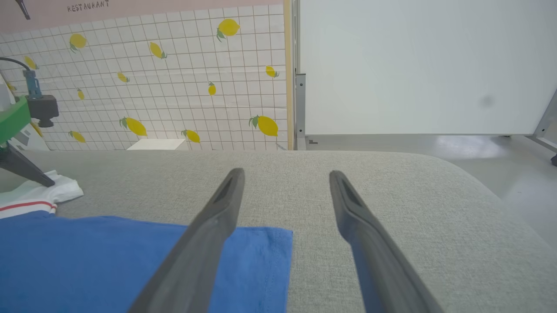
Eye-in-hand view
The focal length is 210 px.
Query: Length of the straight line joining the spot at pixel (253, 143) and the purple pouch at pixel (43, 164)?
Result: There isn't a purple pouch in this view.
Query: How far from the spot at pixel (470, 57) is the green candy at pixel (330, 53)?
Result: I can't spot any green candy.
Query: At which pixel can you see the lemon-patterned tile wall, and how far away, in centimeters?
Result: (174, 87), 84.9 centimetres
